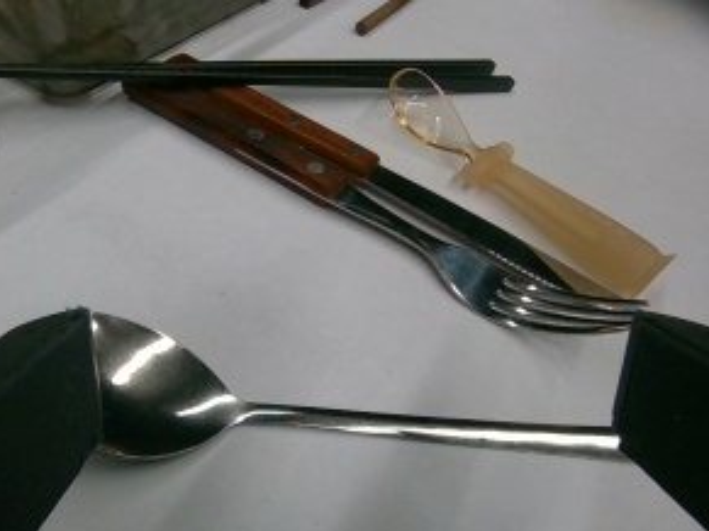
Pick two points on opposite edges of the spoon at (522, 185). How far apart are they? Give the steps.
True size ≈ 12.8 cm
Endpoints: (391, 87), (649, 279)
Size in pixels = √((649 − 391)² + (279 − 87)²) = 322 px
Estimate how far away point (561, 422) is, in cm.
15.3
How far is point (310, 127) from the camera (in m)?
0.202
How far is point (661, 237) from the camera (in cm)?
21.4
